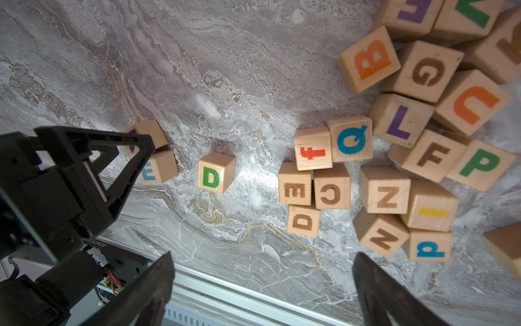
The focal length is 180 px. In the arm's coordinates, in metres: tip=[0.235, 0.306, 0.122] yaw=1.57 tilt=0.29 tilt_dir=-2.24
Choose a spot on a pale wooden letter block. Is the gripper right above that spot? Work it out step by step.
Pale wooden letter block: pixel (382, 233)
Spot straight below the gripper: (281, 192)
Offset right in the picture ≈ 0.089 m
Offset up in the picture ≈ -0.027 m
Picture right, in the arm's axes = (cos(yaw), sin(yaw)) = (cos(1.57), sin(1.57)) = (0.001, 1.000)
Picture up, in the arm's axes = (-sin(yaw), cos(yaw)) = (-1.000, 0.001)
Move = offset right * picture right + offset up * picture up = 0.089 * (0.001, 1.000) + (-0.027) * (-1.000, 0.001) = (0.027, 0.089) m
Goal = tip + move = (0.235, 0.306) + (0.027, 0.089) = (0.262, 0.395) m
Distance to move = sqrt(0.027^2 + 0.089^2) = 0.093 m
Lined up (within 0.02 m)? 0.093 >= 0.02, so no
